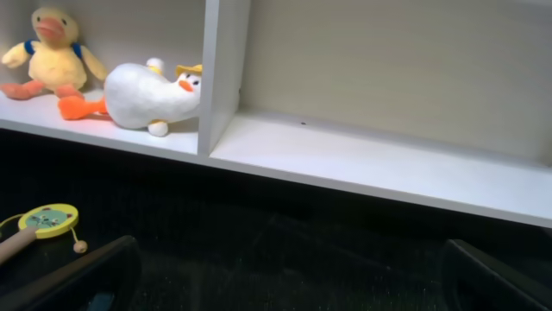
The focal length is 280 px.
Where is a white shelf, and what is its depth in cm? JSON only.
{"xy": [362, 164], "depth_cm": 36.3}
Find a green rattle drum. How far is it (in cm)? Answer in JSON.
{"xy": [46, 221], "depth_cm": 29.0}
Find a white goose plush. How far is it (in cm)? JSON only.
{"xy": [147, 96], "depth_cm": 31.2}
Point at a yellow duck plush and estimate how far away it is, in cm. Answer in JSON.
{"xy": [47, 47], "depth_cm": 37.4}
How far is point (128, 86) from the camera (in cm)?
31.0
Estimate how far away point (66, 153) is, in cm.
43.0
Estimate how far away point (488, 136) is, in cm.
49.8
